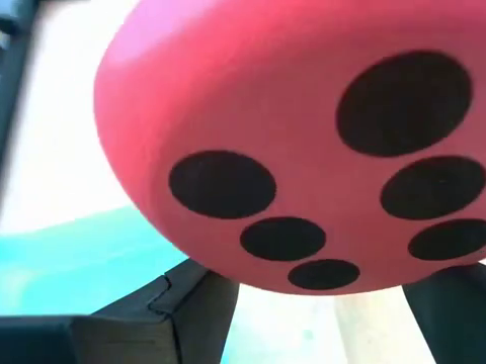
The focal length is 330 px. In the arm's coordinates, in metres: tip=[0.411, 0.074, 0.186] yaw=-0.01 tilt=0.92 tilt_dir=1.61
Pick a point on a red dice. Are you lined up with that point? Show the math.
Red dice: pixel (351, 142)
Going straight down, the gripper lands at: (316, 330)
Offset right in the picture ≈ 0.004 m
Offset up in the picture ≈ -0.011 m (as if seen from straight overhead; perspective puts the point's pixel above the landing spot)
Picture right, in the arm's axes = (cos(yaw), sin(yaw)) = (cos(-0.01), sin(-0.01)) = (1.000, -0.010)
Picture up, in the arm's axes = (-sin(yaw), cos(yaw)) = (0.010, 1.000)
Move = offset right × picture right + offset up × picture up = 0.004 × (1.000, -0.010) + (-0.011) × (0.010, 1.000) = (0.004, -0.011) m
Goal = tip + move = (0.411, 0.074) + (0.004, -0.011) = (0.415, 0.063) m
Distance to move = √(0.004² + (-0.011)²) = 0.012 m
Lined up (within 0.02 m)? 0.012 < 0.02, so yes
